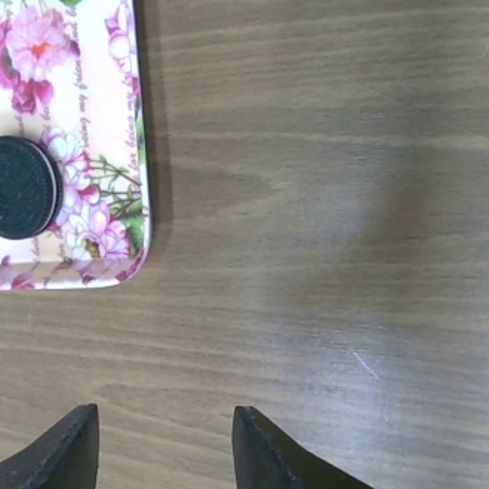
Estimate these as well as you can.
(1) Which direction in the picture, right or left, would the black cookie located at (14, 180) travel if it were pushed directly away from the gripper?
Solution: left
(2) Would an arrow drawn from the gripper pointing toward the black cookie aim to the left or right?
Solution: left
